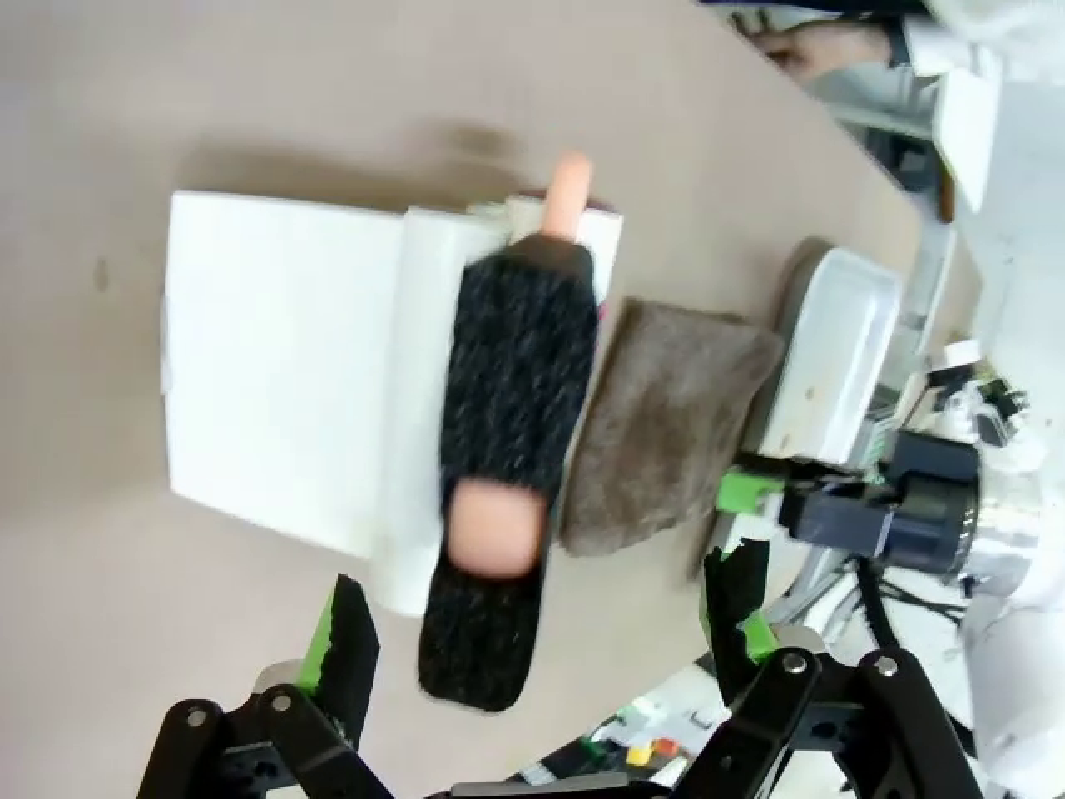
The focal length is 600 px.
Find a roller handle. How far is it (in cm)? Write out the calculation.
Location: (566, 197)
Edge pixels: (548, 190), (589, 200)
Apparent size = sqrt((589 - 548)^2 + (200 - 190)^2) = 42 px
Actual size: about 1.3 cm
Distance = focal length * actual size / apparent size = 600 * 1.3 / 42 = 18.6 cm
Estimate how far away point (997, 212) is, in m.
2.506
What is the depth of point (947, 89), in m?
0.659
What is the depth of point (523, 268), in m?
0.077
